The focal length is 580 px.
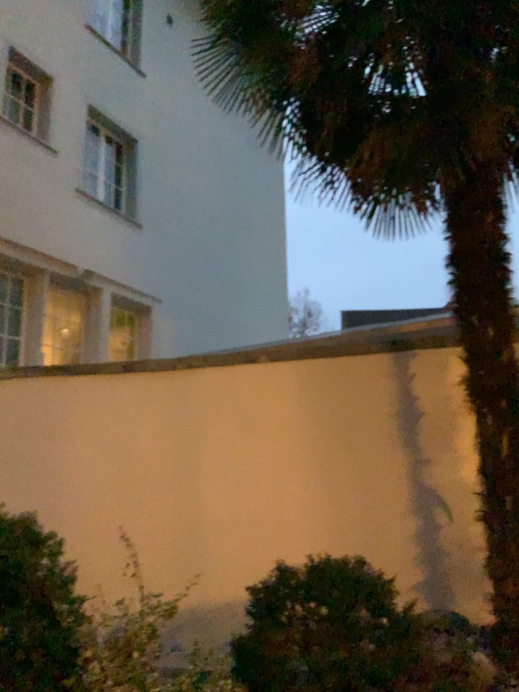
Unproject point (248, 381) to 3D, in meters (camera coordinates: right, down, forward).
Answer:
(-0.07, 0.32, 4.35)

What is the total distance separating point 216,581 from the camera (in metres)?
3.95

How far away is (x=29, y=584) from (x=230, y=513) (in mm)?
2207

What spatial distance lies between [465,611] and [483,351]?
5.30 ft

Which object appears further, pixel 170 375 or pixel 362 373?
pixel 170 375

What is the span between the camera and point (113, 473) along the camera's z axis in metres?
4.45

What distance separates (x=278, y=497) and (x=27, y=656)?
91.9 inches

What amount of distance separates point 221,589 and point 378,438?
58.3 inches

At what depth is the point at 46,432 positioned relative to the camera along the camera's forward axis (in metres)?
4.69

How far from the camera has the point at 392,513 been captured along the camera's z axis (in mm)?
3842

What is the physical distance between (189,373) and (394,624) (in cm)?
255

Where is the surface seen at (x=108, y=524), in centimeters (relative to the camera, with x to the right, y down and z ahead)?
(-112, 138, 431)

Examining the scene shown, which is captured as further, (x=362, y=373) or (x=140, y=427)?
(x=140, y=427)

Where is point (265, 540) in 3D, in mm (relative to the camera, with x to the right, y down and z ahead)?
(45, 1395, 4004)

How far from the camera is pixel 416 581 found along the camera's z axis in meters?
3.66

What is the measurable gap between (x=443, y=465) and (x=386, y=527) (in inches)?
21.9

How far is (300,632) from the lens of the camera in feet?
7.76

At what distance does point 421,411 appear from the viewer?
13.0 feet

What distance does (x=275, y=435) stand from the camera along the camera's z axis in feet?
13.8

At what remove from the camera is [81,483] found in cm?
448
